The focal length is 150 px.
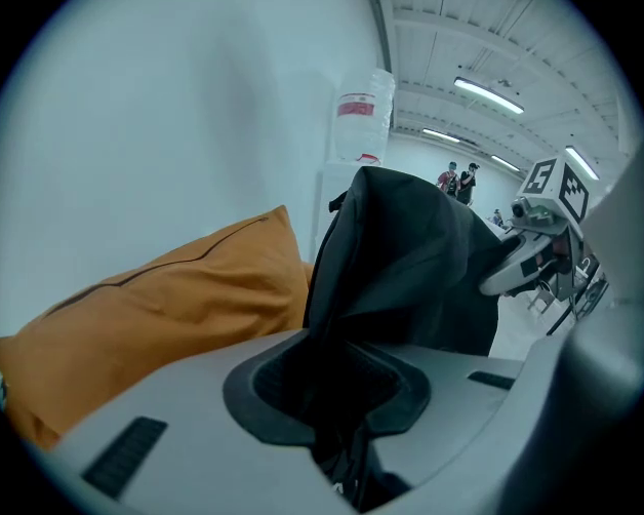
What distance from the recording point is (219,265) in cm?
21.0

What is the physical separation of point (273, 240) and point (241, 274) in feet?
0.327

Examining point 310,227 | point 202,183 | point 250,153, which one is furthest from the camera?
point 310,227

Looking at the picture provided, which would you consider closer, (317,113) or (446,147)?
(317,113)

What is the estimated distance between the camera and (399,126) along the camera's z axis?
15.232 ft

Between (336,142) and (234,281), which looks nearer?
(234,281)

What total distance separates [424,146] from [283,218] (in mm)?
7309

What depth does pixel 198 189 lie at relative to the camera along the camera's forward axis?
0.280 metres

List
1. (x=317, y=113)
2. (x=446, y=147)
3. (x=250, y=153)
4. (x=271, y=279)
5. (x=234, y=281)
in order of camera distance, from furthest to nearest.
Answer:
(x=446, y=147) → (x=317, y=113) → (x=250, y=153) → (x=271, y=279) → (x=234, y=281)

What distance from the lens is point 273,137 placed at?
41.9cm

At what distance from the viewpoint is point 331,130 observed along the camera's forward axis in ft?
2.287

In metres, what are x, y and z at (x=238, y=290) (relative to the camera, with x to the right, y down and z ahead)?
(-0.122, 0.049, 0.209)

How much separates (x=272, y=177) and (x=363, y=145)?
18.36 inches

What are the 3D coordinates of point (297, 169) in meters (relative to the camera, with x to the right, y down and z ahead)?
(-0.102, -0.371, 0.601)

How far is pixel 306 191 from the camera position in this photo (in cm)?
71.0

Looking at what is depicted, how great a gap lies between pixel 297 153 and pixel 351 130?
287mm

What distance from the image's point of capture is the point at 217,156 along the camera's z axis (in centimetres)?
29.0

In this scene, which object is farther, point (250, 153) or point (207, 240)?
point (250, 153)

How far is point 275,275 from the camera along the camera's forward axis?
0.828 ft

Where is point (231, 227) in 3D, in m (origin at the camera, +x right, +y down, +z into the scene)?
(-0.185, -0.061, 0.289)

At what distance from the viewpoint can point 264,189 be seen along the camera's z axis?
1.543 feet

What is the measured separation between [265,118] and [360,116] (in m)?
0.445

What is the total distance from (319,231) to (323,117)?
1.993ft
